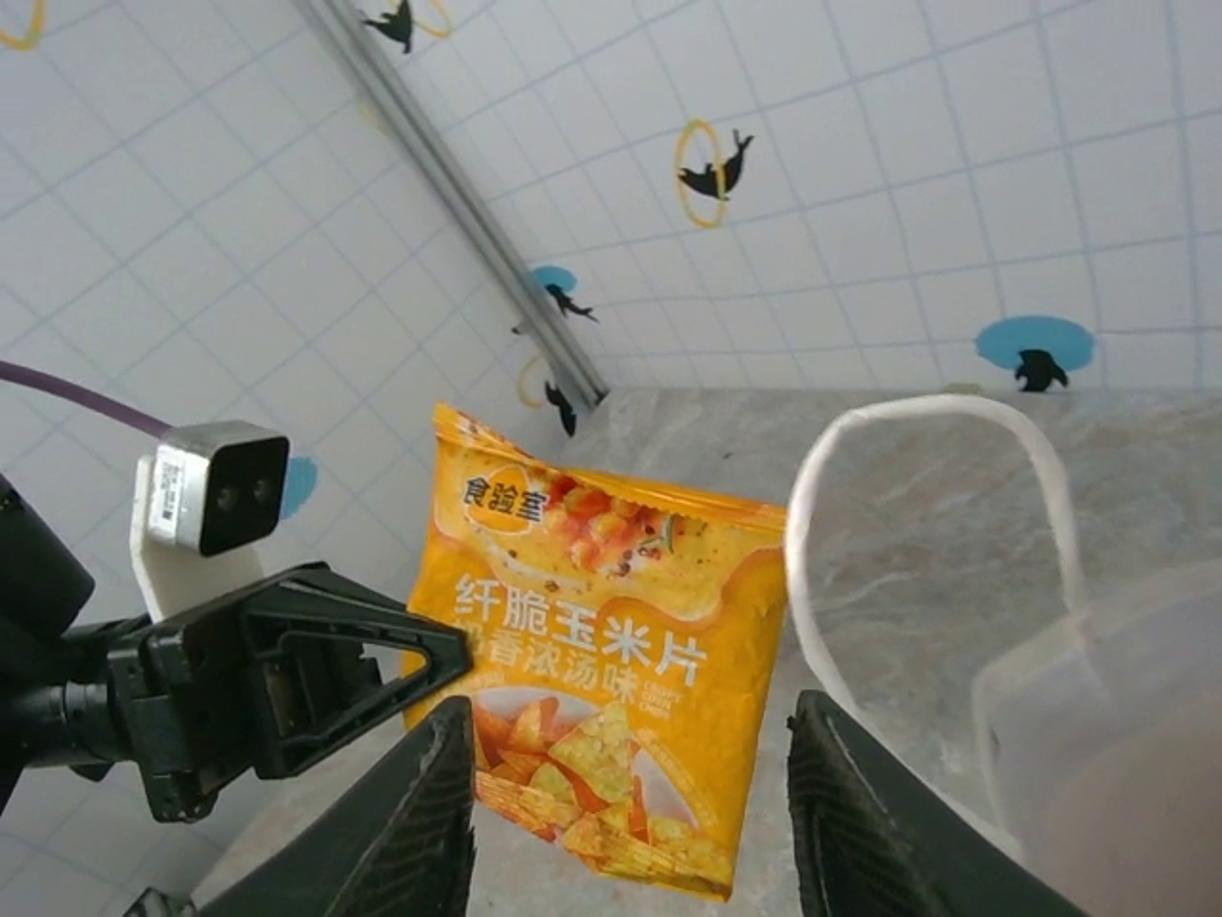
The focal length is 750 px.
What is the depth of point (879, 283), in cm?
65.0
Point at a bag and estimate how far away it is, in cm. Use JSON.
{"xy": [1096, 715], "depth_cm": 19.7}
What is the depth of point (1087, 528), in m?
0.494
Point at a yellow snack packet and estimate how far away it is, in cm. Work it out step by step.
Pixel: (617, 600)
Opposite edges: (466, 630), (766, 687)
Size in pixels = sqrt((766 - 466)^2 + (687 - 630)^2) = 305 px
Physical size ≈ 10.4 cm
Distance from the camera = focal length * physical size / size in pixels = 750 * 10.4 / 305 = 25.6 cm
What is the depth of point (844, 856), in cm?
7.5
